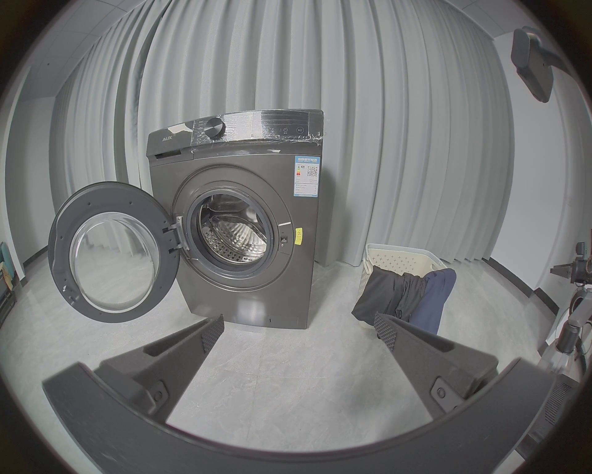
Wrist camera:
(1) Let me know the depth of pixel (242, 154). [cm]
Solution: 39.9 centimeters.
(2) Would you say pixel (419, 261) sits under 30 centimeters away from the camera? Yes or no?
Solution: No.
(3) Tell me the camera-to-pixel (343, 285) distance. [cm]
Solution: 98.7 centimeters.
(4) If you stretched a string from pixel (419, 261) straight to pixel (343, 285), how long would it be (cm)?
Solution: 47.6 centimeters.
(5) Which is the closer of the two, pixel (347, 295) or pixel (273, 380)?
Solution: Pixel (273, 380).
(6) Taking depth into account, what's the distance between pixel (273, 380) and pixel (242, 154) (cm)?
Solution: 76.1 centimeters.
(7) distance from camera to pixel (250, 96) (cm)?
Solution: 77.6 centimeters.
